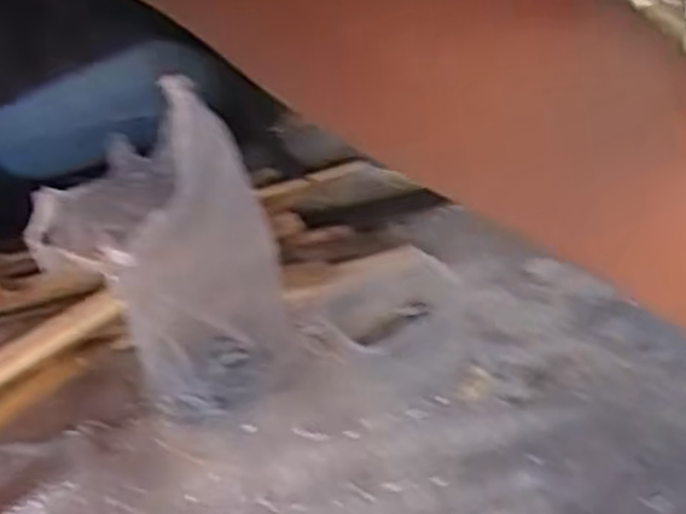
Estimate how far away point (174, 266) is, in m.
0.521
